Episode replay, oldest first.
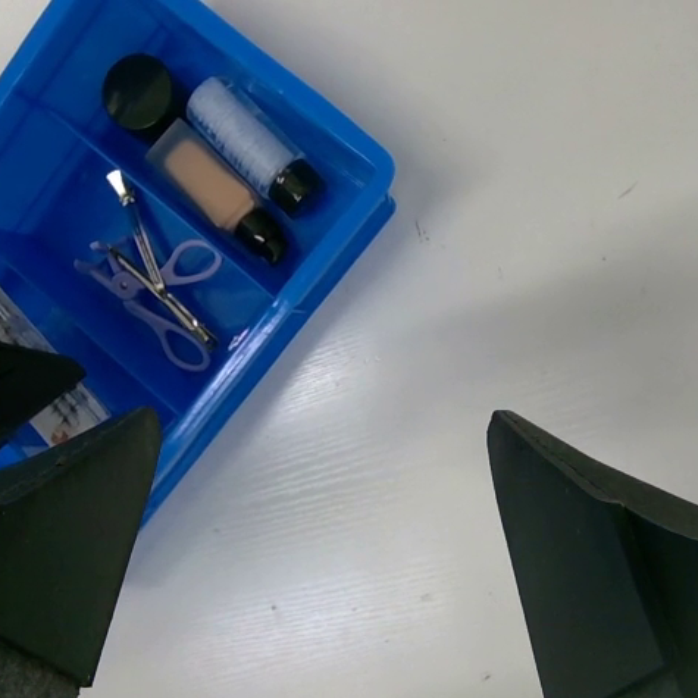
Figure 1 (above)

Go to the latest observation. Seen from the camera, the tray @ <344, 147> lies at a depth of 276 mm.
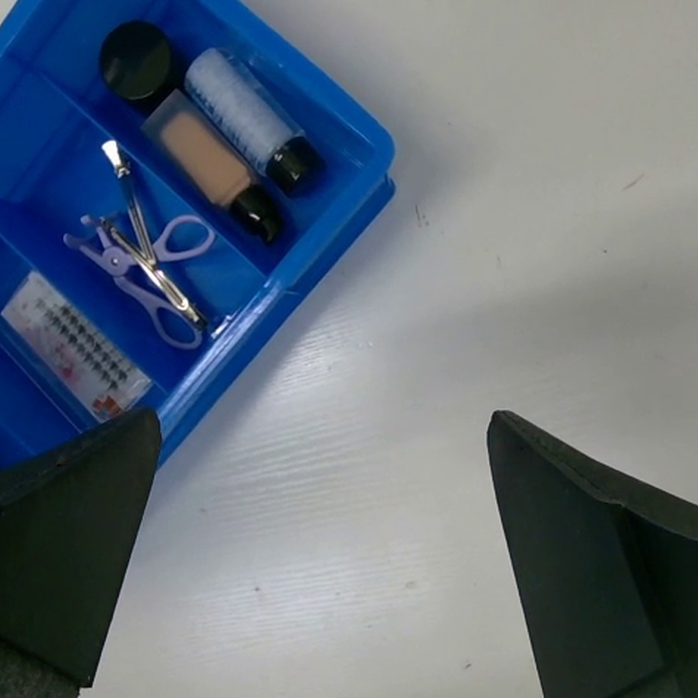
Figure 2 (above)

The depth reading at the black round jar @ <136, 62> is 326 mm.
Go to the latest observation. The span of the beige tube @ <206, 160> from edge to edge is 28 mm.
